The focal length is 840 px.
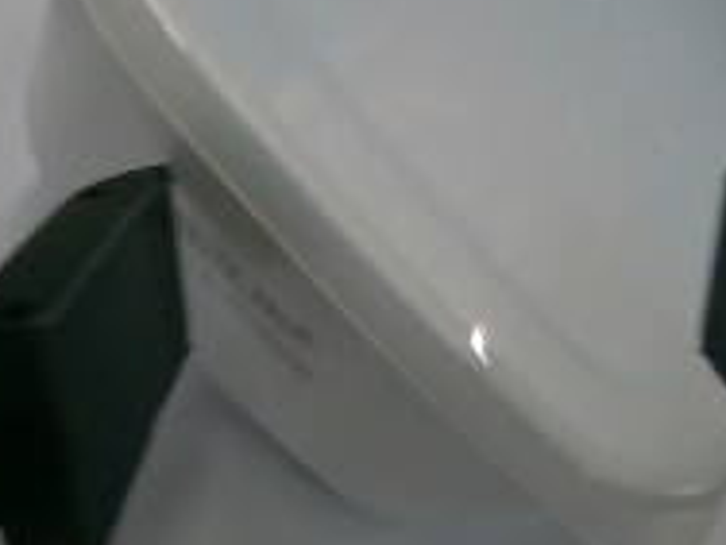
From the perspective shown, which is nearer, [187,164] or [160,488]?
[187,164]

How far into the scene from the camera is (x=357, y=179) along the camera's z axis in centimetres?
10.2

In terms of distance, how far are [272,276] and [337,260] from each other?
0.039ft

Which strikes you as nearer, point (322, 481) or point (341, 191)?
point (341, 191)

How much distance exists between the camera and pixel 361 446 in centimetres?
13.3

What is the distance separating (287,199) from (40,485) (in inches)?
1.52

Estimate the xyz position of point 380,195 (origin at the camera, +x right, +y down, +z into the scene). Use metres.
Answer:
(0.002, -0.010, 0.108)

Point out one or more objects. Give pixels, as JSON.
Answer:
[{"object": "box", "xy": [422, 110]}]

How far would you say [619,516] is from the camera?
0.110 meters

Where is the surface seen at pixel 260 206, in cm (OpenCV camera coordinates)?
(-1.2, -0.8, 9.6)

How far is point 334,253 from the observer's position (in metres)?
0.103

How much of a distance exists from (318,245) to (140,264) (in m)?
0.021

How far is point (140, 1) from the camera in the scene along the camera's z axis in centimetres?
9.6

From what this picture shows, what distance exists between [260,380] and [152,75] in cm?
5.8

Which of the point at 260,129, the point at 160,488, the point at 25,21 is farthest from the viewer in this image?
the point at 25,21

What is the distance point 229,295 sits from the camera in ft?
0.401

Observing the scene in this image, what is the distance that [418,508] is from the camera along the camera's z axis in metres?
0.138

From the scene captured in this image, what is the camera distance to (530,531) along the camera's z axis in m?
0.157
